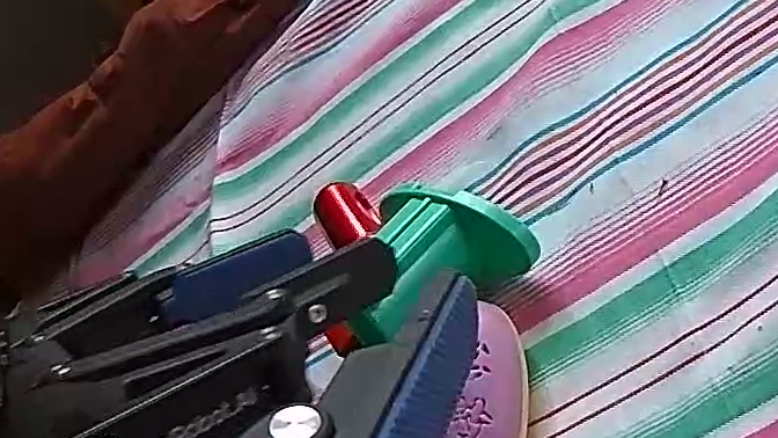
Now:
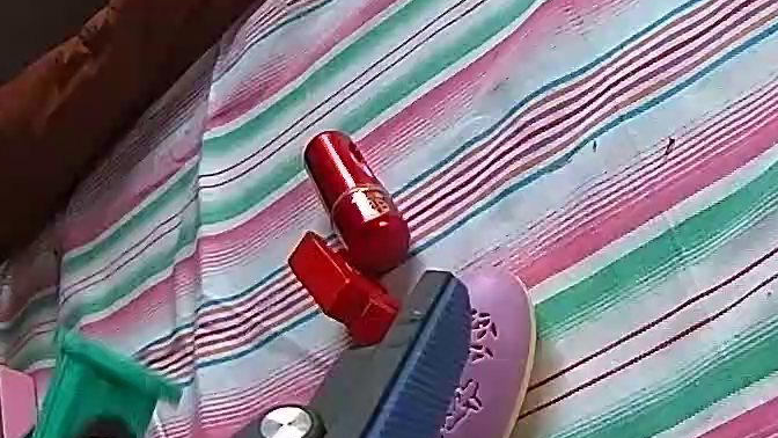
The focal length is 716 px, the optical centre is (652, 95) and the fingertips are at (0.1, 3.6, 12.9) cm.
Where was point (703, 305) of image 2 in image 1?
[696, 340]
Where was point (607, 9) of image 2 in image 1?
[601, 54]
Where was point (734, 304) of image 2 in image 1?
[726, 338]
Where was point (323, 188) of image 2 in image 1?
[332, 232]
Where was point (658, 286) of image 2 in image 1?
[654, 323]
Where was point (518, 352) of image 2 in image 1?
[516, 391]
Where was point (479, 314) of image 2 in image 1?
[482, 342]
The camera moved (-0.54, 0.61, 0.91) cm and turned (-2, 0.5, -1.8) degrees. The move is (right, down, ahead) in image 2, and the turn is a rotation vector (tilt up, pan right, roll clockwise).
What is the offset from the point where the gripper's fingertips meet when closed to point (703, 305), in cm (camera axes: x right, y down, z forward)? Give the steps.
In image 1: (696, 340)
Lens distortion: small
With the camera's turn undone = (696, 340) rotated by (2, -0.5, 1.8) degrees = (682, 313)
Disparity in x = 682 - 703 = -21 px
Pixels from centre = 682 - 652 = 30 px
Depth = (focal length · move right - pixels from centre · move ahead) / disparity = (716 · (-0.54) - 30 · 0.91) / (-21) = (-386.64 - 27.3) / (-21) = -413.94 / (-21) = 19.7 cm
Right of the camera ≈ 1.4 cm
Down from the camera ≈ 6.0 cm
Offset = (right, down, depth) - fingertips = (1.4, 6.0, 19.7) - (0.1, 3.6, 12.9) = (1.3, 2.4, 6.8) cm
Between the fingers? no
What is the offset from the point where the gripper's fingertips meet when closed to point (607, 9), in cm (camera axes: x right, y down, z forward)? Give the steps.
In image 1: (601, 54)
Lens distortion: small
With the camera's turn undone = (601, 54) rotated by (2, -0.5, 1.8) degrees = (596, 27)
Disparity in y = 27 - 9 = 18 px
Pixels from centre = 27 - 95 = -68 px
Depth = (focal length · move down - pixels from centre · move ahead) / disparity = (716 · 0.61 - (-68) · 0.91) / 18 = (436.76 - (-61.88)) / 18 = 498.64 / 18 = 27.7 cm
Right of the camera = (x - centre x) · depth / focal length = (607 - 652) · 27.7 / 716 = -1.7 cm
Down from the camera = (y - centre y) · depth / focal length = (9 - 95) · 27.7 / 716 = -3.3 cm
Offset = (right, down, depth) - fingertips = (-1.7, -3.3, 27.7) - (0.1, 3.6, 12.9) = (-1.8, -6.9, 14.8) cm
Between the fingers? no
